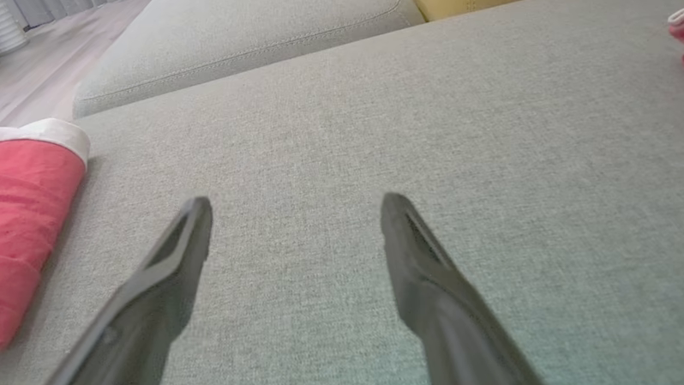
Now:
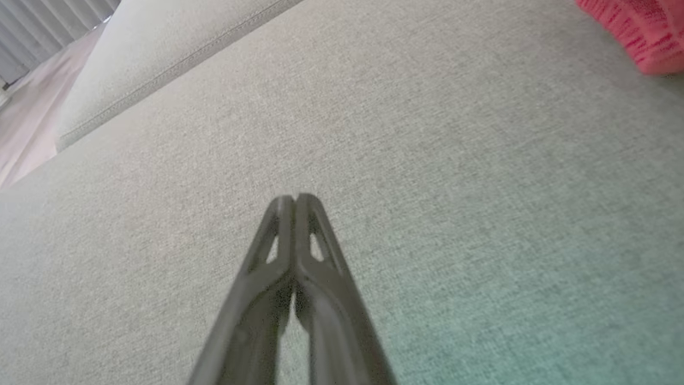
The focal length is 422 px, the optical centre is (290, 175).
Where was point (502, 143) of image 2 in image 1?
[590, 260]
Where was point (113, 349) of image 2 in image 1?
hidden
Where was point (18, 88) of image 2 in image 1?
[39, 33]
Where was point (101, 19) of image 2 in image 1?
out of view
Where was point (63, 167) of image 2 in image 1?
[88, 138]
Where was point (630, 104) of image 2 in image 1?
out of view
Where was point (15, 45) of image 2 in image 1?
out of view
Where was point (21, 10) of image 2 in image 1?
out of view
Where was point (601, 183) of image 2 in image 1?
out of view
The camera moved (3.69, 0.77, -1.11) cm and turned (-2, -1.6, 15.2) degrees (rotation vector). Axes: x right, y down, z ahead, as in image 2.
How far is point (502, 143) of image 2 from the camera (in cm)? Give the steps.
In image 1: (590, 260)
Lens distortion: small
With the camera's turn undone = (590, 260) rotated by (2, 1.6, -15.2) degrees = (617, 162)
Disparity in x = 617 - 502 = 115 px
Pixels from centre = 617 - 290 = 327 px
Depth = (focal length * move right - pixels from centre * move ahead) / disparity = (422 * 3.69 - 327 * (-1.11)) / 115 = (1557.18 - (-362.97)) / 115 = 1920.15 / 115 = 16.7 cm
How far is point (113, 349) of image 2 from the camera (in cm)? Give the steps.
In image 1: hidden, so can't triangulate
Depth ≈ 19.2 cm
